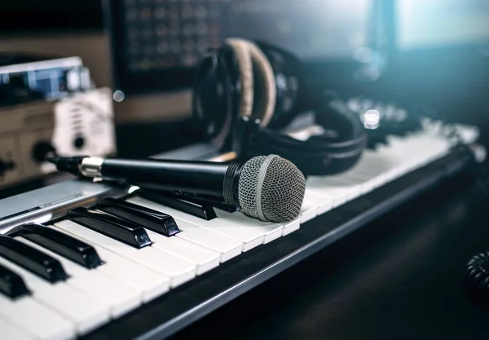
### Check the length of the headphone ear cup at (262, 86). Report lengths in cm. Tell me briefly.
Along its longest axis, the headphone ear cup at (262, 86) measures 7.4 centimeters.

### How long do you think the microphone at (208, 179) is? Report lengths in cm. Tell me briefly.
Judging from the image, the microphone at (208, 179) is about 18.7 centimeters long.

